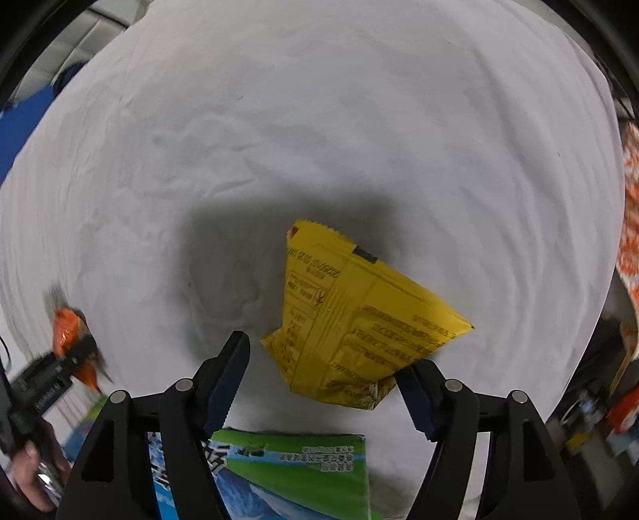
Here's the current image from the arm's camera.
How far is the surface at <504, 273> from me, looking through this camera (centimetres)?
About 11.5 centimetres
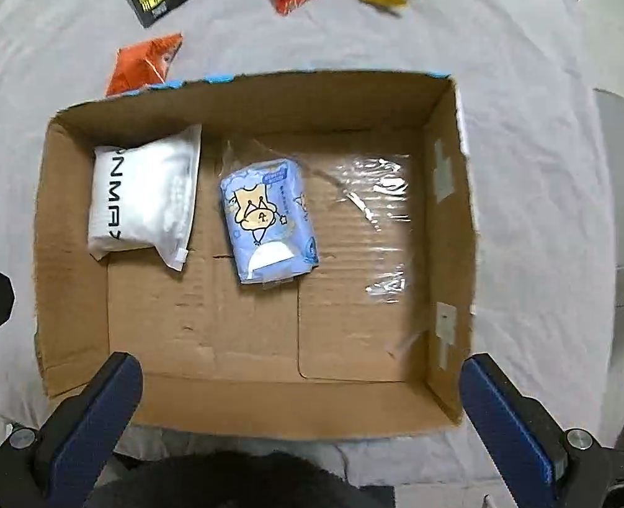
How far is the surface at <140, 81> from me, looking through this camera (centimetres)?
About 34.8 centimetres
